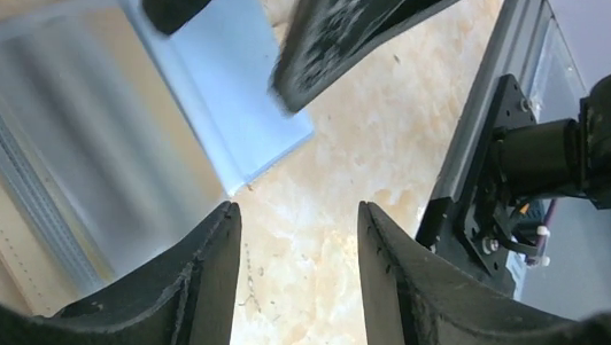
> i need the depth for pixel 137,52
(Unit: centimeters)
20.0cm.
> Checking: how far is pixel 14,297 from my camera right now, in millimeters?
159mm.
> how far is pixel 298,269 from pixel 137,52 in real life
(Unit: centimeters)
12.9cm.
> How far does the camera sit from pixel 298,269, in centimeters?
25.2cm.
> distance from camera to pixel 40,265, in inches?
6.5in.
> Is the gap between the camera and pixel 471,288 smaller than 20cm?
Yep.
